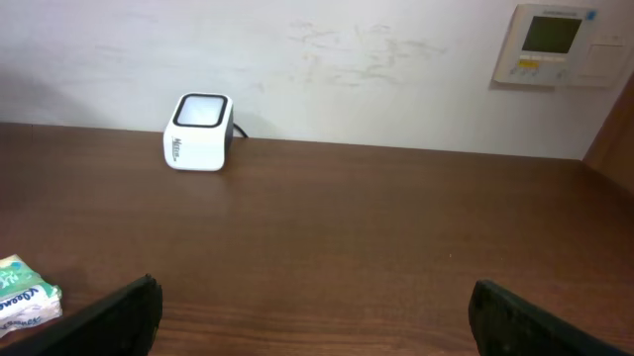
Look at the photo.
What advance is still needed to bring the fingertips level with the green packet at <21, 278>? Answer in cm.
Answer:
13cm
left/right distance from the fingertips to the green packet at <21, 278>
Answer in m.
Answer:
left 0.24m
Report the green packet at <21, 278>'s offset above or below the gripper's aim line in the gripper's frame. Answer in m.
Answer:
down 0.11m
